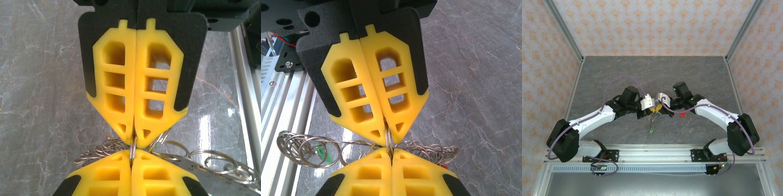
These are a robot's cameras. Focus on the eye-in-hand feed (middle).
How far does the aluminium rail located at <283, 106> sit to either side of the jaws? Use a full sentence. The TCP must translate sideways to align with the aluminium rail located at <283, 106>, by 20.5 centimeters to the left.
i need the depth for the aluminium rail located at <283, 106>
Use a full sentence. Measured from the camera, the aluminium rail located at <283, 106> is 29.5 centimeters away.
